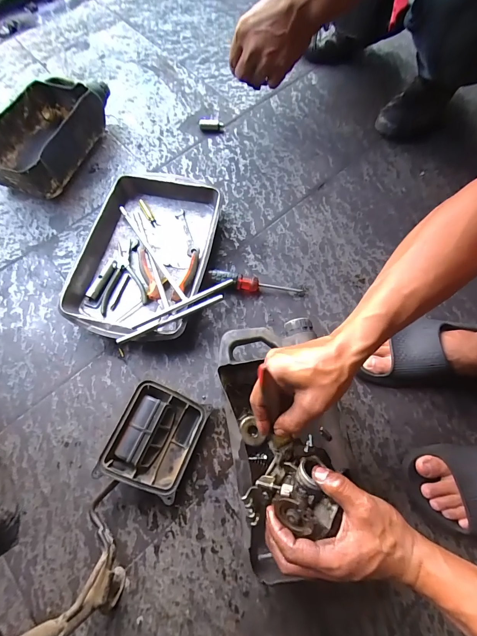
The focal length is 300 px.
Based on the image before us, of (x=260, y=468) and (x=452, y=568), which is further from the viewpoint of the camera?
(x=260, y=468)

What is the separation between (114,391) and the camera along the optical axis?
53.5 centimetres

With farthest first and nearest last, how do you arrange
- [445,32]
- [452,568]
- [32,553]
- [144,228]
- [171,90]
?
[171,90] > [144,228] > [32,553] > [445,32] > [452,568]

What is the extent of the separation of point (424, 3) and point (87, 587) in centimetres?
84.6

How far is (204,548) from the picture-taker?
1.505 ft

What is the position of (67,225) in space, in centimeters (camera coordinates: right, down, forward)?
(-37.6, -20.6, 65.7)

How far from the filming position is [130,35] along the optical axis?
0.848 meters

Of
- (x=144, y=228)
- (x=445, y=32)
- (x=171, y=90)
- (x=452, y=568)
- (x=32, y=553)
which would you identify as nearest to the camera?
(x=452, y=568)

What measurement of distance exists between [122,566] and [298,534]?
0.302m

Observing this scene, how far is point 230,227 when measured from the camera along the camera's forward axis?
636mm

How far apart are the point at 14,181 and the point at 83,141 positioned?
0.172 m

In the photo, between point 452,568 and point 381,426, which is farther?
point 381,426

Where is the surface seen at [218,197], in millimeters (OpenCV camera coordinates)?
(-40, -245, 601)

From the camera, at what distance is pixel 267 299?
1.906ft

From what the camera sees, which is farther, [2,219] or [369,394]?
[2,219]

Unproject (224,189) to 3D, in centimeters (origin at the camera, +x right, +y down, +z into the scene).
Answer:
(-3.1, -28.6, 65.9)

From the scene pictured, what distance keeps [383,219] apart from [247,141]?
1.187 ft

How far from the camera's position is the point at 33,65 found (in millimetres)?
842

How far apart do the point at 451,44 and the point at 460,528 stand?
65.0 cm

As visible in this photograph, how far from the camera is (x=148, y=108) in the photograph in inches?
29.85

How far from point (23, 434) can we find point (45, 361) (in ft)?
0.405

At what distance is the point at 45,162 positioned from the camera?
61.1cm

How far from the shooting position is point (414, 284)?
305 millimetres
